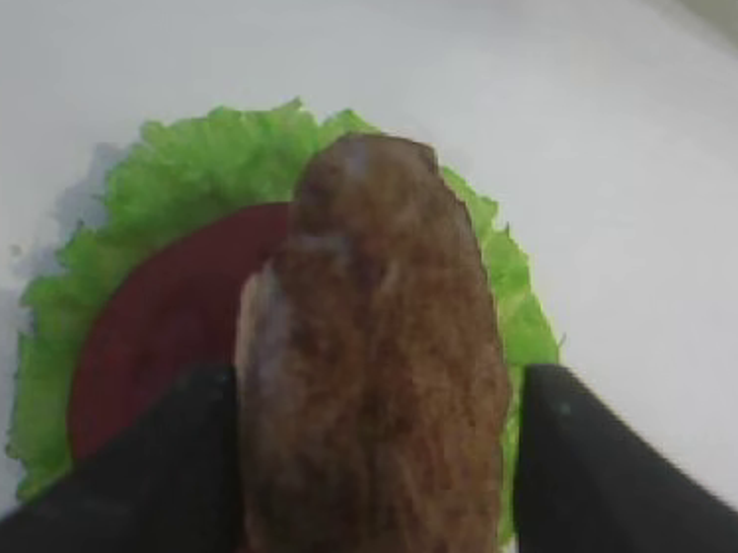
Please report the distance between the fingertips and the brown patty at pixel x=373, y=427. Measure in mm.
I estimate 14 mm.
